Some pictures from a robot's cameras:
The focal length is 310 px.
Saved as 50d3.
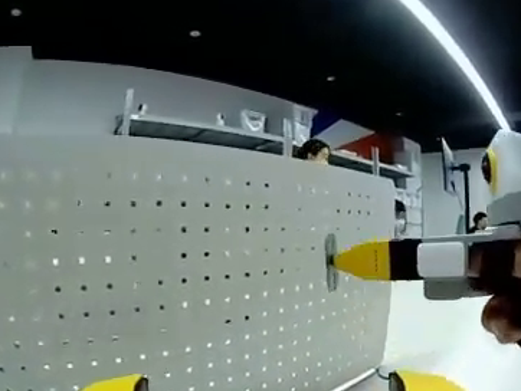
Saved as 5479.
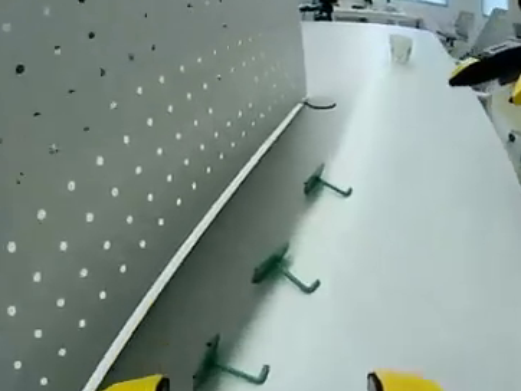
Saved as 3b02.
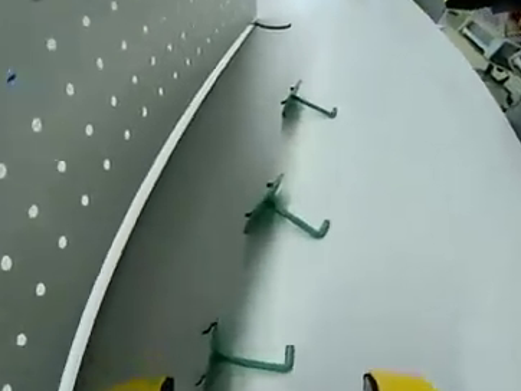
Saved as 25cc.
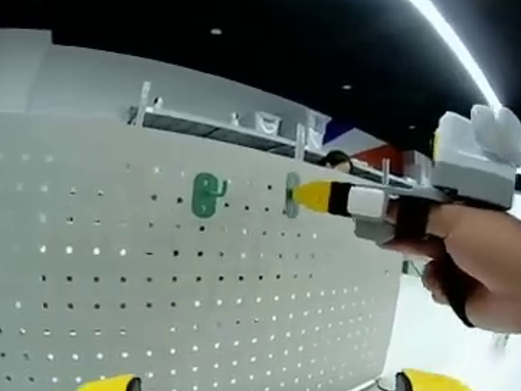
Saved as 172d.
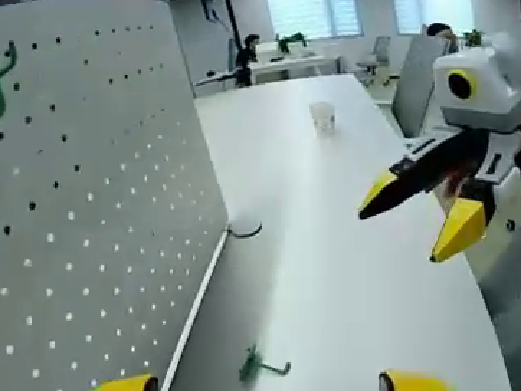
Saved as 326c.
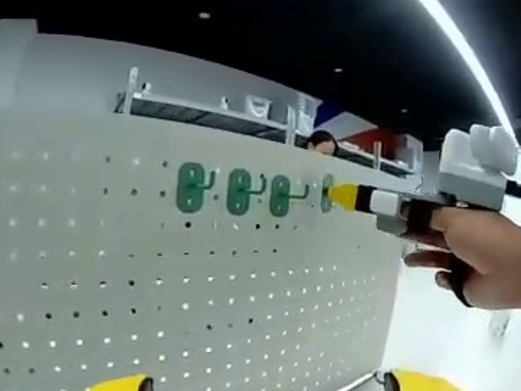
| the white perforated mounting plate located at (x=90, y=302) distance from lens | 21 centimetres |
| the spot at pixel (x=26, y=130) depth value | 18 centimetres |
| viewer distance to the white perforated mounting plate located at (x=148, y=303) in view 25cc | 27 centimetres |
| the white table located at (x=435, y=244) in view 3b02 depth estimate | 17 centimetres |
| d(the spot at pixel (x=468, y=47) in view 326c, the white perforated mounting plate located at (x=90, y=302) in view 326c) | 303 centimetres |
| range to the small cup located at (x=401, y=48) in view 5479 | 73 centimetres |
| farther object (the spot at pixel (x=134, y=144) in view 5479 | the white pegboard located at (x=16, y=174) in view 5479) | the spot at pixel (x=134, y=144) in view 5479 |
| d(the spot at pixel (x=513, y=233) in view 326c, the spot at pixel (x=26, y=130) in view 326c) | 38 centimetres |
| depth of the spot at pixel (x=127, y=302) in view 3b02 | 15 centimetres |
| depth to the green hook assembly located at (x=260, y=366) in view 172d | 27 centimetres |
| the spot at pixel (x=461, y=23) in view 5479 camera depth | 374 centimetres |
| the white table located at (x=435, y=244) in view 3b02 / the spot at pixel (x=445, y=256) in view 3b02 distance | 1 centimetre |
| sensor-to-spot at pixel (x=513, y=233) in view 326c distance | 17 centimetres |
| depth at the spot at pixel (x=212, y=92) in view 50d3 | 316 centimetres |
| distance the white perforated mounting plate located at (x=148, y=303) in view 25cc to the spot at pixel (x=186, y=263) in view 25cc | 5 centimetres |
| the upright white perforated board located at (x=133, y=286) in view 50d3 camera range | 26 centimetres |
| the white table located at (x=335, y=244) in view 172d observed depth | 41 centimetres |
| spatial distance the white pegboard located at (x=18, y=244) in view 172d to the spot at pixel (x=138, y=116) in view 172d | 18 centimetres |
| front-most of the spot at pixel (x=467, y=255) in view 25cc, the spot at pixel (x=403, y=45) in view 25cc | the spot at pixel (x=467, y=255) in view 25cc |
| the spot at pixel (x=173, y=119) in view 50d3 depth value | 231 centimetres |
